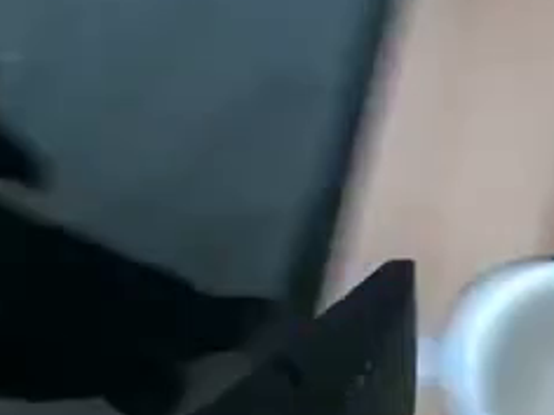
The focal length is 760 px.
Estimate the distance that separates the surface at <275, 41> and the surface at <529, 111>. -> It comes to 120.2 cm.
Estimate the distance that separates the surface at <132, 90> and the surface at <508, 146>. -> It comes to 137.0 cm.
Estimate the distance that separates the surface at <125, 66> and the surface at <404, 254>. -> It comes to 140.6 cm.
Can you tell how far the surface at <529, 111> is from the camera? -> That's 40.3 cm.
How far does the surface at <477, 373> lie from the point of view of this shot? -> 27.7 cm or so.
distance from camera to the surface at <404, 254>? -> 41.0 cm from the camera.
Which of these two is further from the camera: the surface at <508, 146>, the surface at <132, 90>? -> The surface at <132, 90>, it's more distant.
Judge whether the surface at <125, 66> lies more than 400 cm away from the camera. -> No.
